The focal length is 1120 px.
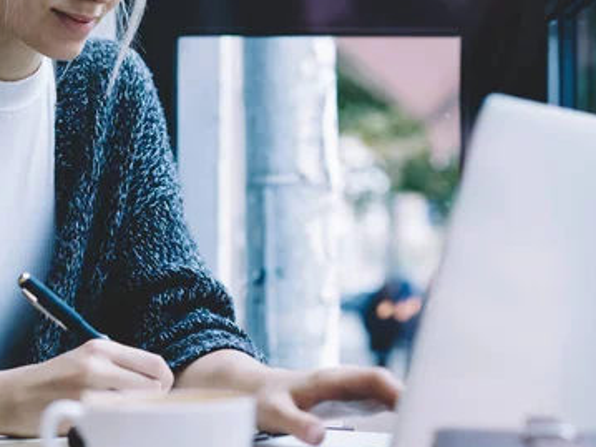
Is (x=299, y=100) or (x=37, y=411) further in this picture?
(x=299, y=100)

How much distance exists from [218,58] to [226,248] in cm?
31

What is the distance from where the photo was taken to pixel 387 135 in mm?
2026

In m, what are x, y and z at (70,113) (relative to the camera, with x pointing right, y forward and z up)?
(-0.30, 1.47, 0.14)

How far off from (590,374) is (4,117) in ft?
2.95

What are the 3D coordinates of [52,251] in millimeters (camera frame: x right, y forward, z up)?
(-314, 1421, -36)

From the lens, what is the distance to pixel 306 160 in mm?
1844

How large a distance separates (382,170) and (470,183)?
138 cm

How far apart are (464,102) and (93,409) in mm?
1317

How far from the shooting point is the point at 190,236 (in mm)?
1430

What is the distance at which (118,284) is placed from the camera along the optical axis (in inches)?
54.7

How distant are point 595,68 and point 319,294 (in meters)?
0.57

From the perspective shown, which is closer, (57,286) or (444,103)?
(57,286)

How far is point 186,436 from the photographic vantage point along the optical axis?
2.00ft

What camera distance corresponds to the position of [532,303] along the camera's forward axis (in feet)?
2.22

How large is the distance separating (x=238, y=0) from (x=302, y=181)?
312 millimetres

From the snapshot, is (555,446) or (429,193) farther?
(429,193)

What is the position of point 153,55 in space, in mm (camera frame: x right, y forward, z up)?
(-233, 1796, 271)

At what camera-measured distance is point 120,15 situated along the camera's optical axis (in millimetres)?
1683

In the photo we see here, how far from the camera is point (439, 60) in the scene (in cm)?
184

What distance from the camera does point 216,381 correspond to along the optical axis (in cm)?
112

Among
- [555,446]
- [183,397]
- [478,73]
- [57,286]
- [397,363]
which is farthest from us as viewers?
[397,363]

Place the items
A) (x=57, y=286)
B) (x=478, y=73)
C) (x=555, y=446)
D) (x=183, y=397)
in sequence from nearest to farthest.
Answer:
(x=555, y=446)
(x=183, y=397)
(x=57, y=286)
(x=478, y=73)
